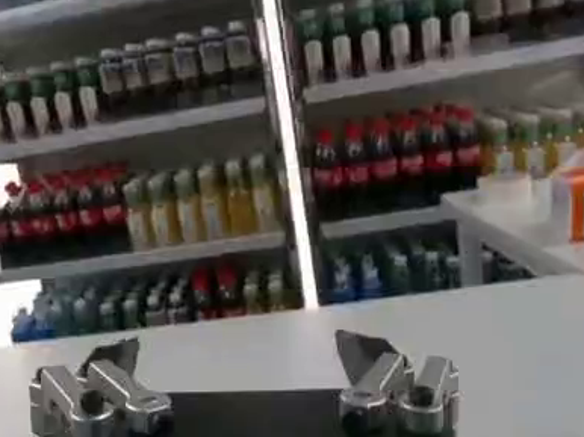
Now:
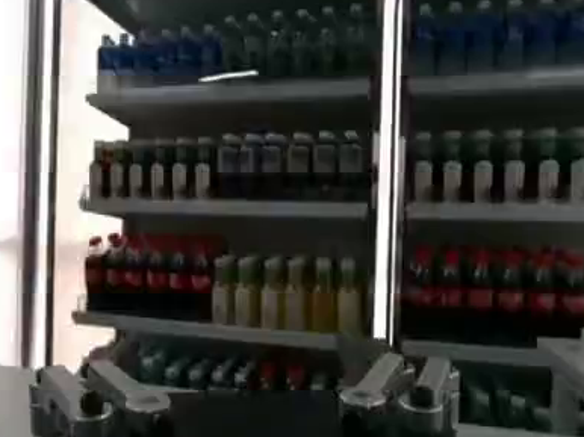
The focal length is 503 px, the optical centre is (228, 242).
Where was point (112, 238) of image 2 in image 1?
[9, 187]
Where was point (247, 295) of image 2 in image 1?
[163, 215]
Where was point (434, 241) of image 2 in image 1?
[335, 120]
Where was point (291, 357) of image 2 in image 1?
[219, 264]
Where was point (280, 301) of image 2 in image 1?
[197, 213]
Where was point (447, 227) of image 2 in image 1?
[345, 105]
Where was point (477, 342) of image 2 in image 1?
[389, 211]
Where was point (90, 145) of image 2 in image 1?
out of view
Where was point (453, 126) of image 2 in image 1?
out of view
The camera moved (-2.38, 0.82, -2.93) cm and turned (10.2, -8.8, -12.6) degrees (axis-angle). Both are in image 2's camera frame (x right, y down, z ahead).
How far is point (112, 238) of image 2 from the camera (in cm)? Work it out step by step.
Match in image 1: (9, 187)
Lens distortion: small
With the camera's turn undone = (9, 187) rotated by (-10.2, 8.8, 12.6) degrees = (104, 241)
Parallax in x = 104 - 112 = -8 px, too small to triangulate
Depth by eye ≈ 170.3 cm
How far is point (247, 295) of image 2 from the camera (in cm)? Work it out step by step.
Match in image 1: (163, 215)
Lens distortion: small
With the camera's turn undone = (163, 215) rotated by (-10.2, 8.8, 12.6) degrees = (238, 299)
Parallax in x = 238 - 247 = -9 px, too small to triangulate
Depth by eye ≈ 143.4 cm
